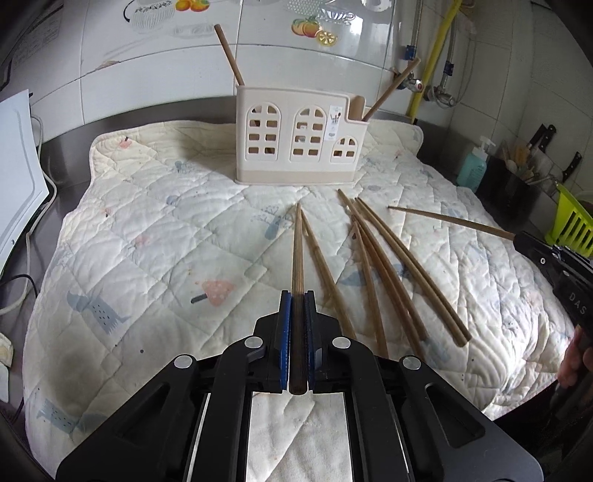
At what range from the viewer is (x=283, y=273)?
8.16 inches

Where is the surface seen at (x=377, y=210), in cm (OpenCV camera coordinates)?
(11.1, -4.1, 31.0)

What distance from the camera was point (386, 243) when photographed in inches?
10.13

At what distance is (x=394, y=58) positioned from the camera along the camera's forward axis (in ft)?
1.26

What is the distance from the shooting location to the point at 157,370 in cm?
12.0

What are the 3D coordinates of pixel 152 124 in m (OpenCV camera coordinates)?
(-0.265, -0.210, 0.313)

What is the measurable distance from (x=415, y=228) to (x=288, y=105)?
0.24 m

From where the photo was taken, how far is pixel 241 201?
28.5cm

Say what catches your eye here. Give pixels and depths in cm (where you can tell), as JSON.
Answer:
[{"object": "quilted cloth", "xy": [155, 237], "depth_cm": 21.7}, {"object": "cream utensil holder", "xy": [299, 148], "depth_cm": 30.1}, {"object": "long wooden chopstick", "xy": [298, 251]}]

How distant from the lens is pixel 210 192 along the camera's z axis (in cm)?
29.4

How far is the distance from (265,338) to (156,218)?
0.23 metres

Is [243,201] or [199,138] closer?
[243,201]

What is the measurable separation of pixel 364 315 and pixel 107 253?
0.27m

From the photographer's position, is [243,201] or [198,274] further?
[243,201]

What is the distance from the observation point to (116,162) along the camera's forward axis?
316 mm

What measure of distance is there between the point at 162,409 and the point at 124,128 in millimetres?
464

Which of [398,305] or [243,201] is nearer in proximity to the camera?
[398,305]

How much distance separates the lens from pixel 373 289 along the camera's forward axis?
0.650 ft
